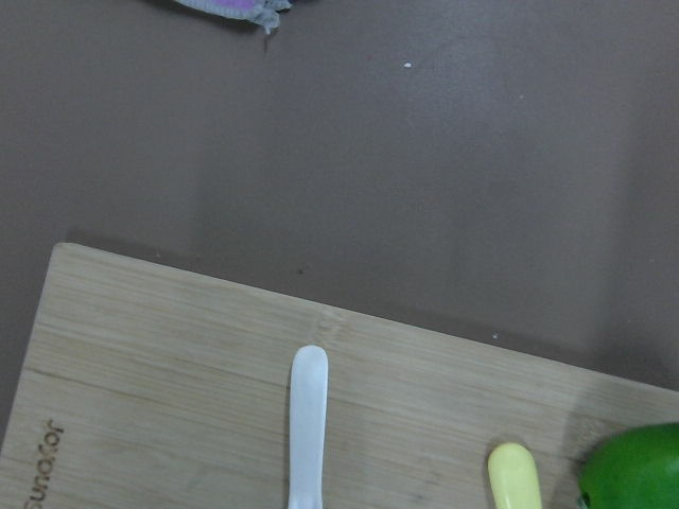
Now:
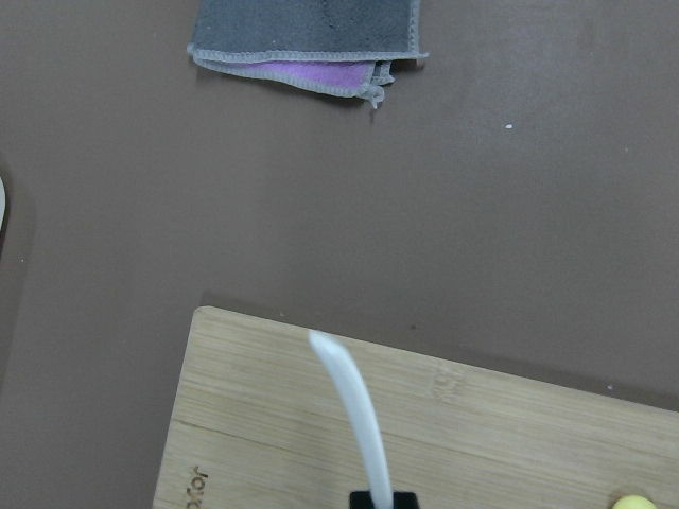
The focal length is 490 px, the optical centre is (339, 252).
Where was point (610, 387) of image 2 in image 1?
[495, 336]
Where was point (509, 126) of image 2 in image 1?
[408, 65]
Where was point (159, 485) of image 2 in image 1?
[7, 441]
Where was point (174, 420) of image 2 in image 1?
[26, 368]
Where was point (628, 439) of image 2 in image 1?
[508, 386]
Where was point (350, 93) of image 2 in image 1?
[241, 16]
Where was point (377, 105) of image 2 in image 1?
[270, 31]
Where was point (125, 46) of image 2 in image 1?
out of view
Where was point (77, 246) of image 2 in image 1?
out of view
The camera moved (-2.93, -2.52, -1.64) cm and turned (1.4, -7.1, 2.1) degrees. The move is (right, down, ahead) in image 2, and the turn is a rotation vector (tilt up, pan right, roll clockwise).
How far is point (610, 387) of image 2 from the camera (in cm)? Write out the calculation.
Same point in image 1: (495, 336)
Lens distortion: small
With the camera's turn undone = (495, 336) rotated by (-1.4, 7.1, -2.1) degrees = (569, 346)
Disparity in x = 569 − 610 = -41 px
Pixels from centre = 569 − 339 = 230 px
Depth = (focal length × move right − pixels from centre × move ahead) ÷ disparity = (490 × (-2.93) − 230 × (-1.64)) ÷ (-41) = (-1435.7 − (-377.2)) ÷ (-41) = -1058.5 ÷ (-41) = 25.8 cm
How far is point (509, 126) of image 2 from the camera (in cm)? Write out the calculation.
Same point in image 1: (408, 65)
Lens distortion: small
With the camera's turn undone = (408, 65) rotated by (-1.4, 7.1, -2.1) degrees = (464, 71)
Disparity in y = 71 − 126 = -55 px
Pixels from centre = 71 − 252 = -181 px
Depth = (focal length × move down − pixels from centre × move ahead) ÷ disparity = (490 × (-2.52) − (-181) × (-1.64)) ÷ (-55) = (-1234.8 − 296.84) ÷ (-55) = -1531.64 ÷ (-55) = 27.8 cm
